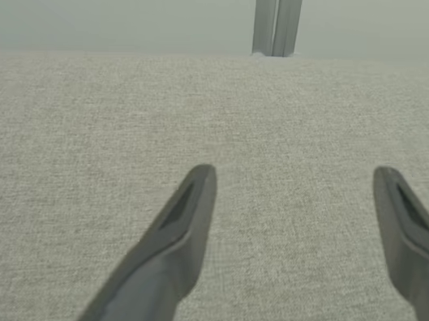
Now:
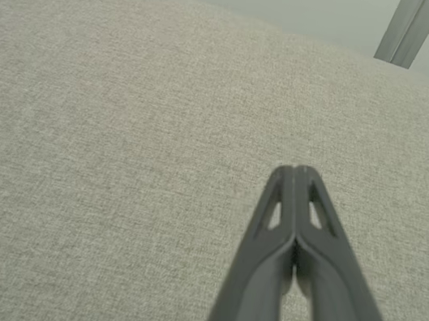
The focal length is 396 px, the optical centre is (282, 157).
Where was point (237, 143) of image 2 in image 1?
out of view
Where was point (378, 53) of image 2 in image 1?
[256, 38]
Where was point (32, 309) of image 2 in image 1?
out of view
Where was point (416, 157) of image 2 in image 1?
[279, 187]
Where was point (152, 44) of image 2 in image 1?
out of view
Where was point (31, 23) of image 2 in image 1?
out of view
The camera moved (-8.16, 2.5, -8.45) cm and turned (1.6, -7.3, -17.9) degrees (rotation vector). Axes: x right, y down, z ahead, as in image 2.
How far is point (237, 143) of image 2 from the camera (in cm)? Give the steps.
Match in image 1: out of view, so can't triangulate
Estimated depth ≈ 25.4 cm
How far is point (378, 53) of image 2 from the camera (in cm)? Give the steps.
Match in image 1: (256, 38)
Lens distortion: small
Corrected for the turn = (256, 38) rotated by (-1.6, 7.3, 17.9) degrees = (342, 55)
Parallax in x = 342 − 378 = -36 px
Pixels from centre = 342 − 282 = 60 px
Depth = (focal length × move right − pixels from centre × move ahead) ÷ parallax = (396 × (-8.16) − 60 × (-8.45)) ÷ (-36) = (-3231.36 − (-507)) ÷ (-36) = -2724.36 ÷ (-36) = 75.7 cm
